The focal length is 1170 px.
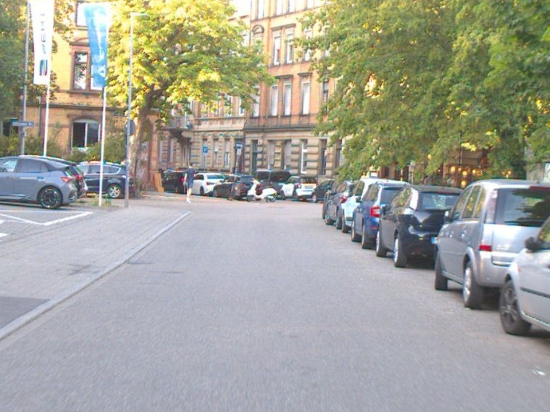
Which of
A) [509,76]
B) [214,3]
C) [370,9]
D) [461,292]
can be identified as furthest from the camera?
[214,3]

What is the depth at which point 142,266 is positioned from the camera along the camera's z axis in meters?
20.0

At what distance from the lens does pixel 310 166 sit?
3104 inches

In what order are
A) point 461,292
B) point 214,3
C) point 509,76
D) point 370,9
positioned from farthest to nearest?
point 214,3, point 370,9, point 509,76, point 461,292

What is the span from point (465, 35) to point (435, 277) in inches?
492

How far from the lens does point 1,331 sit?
10990 millimetres

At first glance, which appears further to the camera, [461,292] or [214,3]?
[214,3]

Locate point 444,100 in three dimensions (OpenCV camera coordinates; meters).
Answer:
(5.02, -2.99, 34.53)

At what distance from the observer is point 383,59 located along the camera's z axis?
32.0 m

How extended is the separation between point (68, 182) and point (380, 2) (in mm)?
11669

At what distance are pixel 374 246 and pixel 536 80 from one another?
7.31 metres

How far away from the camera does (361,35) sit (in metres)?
31.5

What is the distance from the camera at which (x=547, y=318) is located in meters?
11.2

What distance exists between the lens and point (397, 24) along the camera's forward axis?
31.2 meters

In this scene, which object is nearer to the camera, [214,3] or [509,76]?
[509,76]

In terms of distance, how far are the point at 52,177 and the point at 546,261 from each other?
2830 cm

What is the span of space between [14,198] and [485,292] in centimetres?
2557

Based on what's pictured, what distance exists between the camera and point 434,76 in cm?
3210

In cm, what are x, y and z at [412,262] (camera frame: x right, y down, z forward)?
(270, 105, 2296)

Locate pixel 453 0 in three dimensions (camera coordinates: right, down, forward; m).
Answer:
(4.76, -5.25, 31.14)

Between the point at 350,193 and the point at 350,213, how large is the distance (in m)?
0.56

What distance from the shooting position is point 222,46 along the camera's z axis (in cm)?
5740
